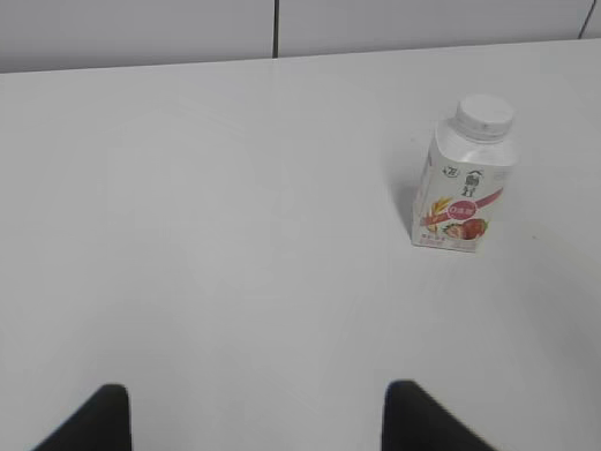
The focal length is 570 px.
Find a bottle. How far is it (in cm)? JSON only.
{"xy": [471, 158], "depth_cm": 37.2}
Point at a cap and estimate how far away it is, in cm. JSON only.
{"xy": [483, 118], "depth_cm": 37.0}
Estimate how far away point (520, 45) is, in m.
0.611
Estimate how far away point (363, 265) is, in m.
0.409
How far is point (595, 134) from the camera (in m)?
0.506
